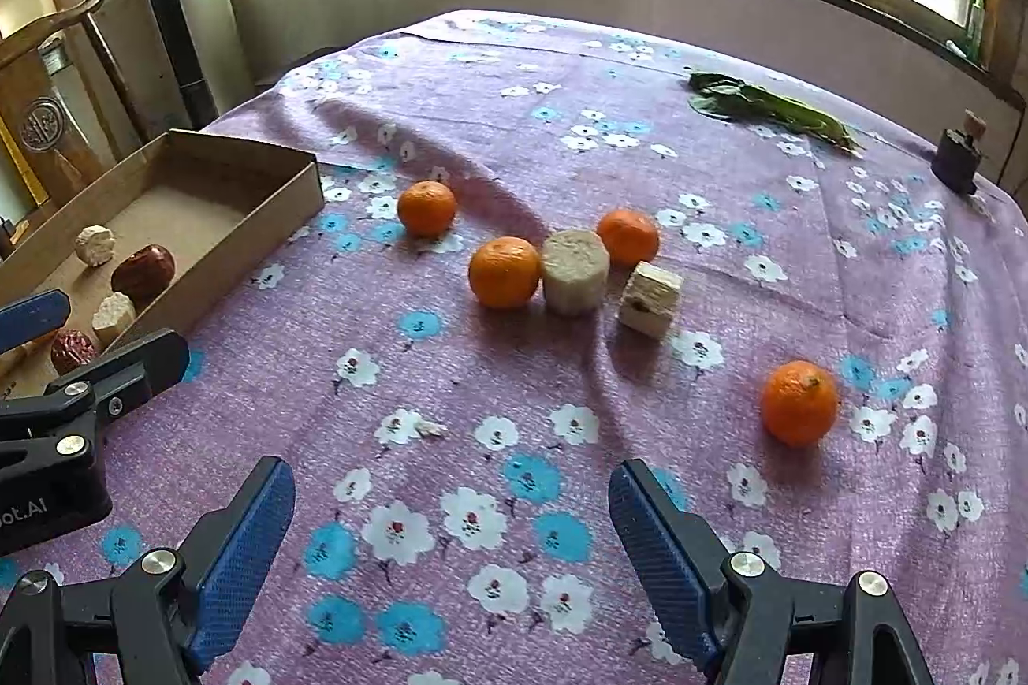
If the shallow cardboard tray located at (218, 199) were shoved to the right across the picture, would it head toward the edge or the middle?
Answer: the middle
Is the shallow cardboard tray located at (218, 199) closer to the left or right edge of the photo?
Answer: left
